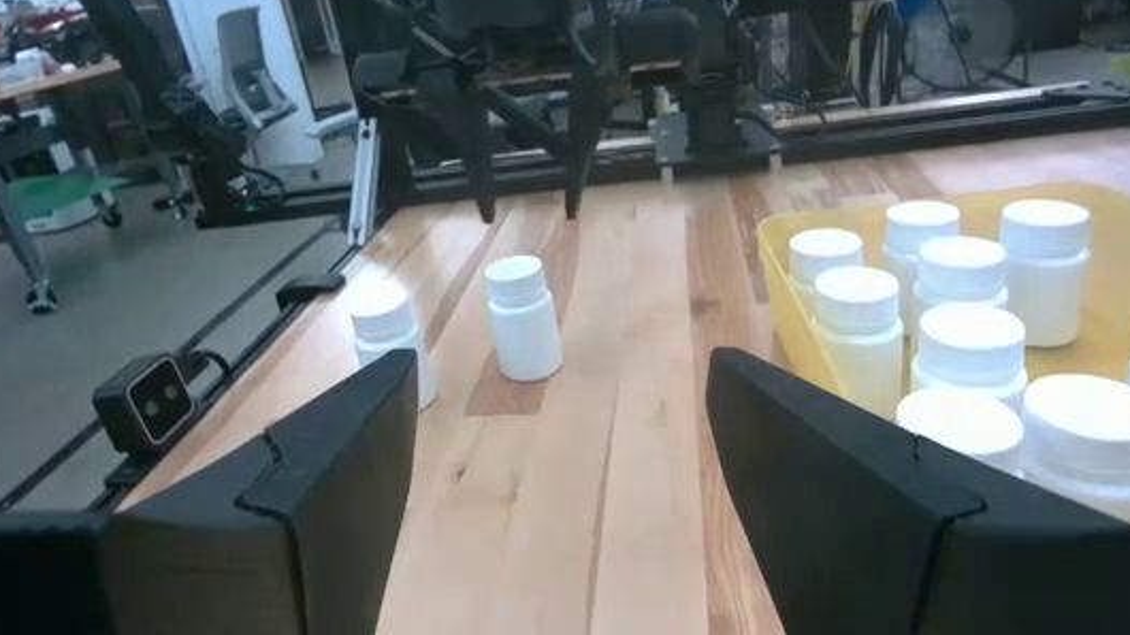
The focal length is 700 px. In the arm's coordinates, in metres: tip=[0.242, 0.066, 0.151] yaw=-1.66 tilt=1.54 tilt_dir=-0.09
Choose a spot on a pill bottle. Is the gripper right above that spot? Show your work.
Pill bottle: at (860, 329)
Spot straight below the gripper: below the picture
Error right in the picture ~ 0.137 m
Error up in the picture ~ 0.181 m
Picture right, in the arm's axes = (cos(yaw), sin(yaw)) = (cos(-1.66), sin(-1.66)) = (-0.089, -0.996)
Picture up, in the arm's axes = (-sin(yaw), cos(yaw)) = (0.996, -0.089)
Move = error right * picture right + error up * picture up = 0.137 * (-0.089, -0.996) + 0.181 * (0.996, -0.089) = (0.168, -0.153) m
New position = tip + move = (0.242, 0.066) + (0.168, -0.153) = (0.410, -0.087) m
Distance to move = sqrt(0.168**2 + (-0.153)**2) = 0.227 m
Lined up (within 0.02 m)? 0.227 >= 0.02, so no
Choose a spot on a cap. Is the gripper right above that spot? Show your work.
Cap: at (826, 248)
Spot straight below the gripper: below the picture
Error right in the picture ~ 0.146 m
Error up in the picture ~ 0.240 m
Picture right, in the arm's axes = (cos(yaw), sin(yaw)) = (cos(-1.66), sin(-1.66)) = (-0.089, -0.996)
Picture up, in the arm's axes = (-sin(yaw), cos(yaw)) = (0.996, -0.089)
Move = error right * picture right + error up * picture up = 0.146 * (-0.089, -0.996) + 0.240 * (0.996, -0.089) = (0.226, -0.167) m
New position = tip + move = (0.242, 0.066) + (0.226, -0.167) = (0.468, -0.101) m
Distance to move = sqrt(0.226**2 + (-0.167)**2) = 0.281 m
Lined up (within 0.02 m)? 0.281 >= 0.02, so no
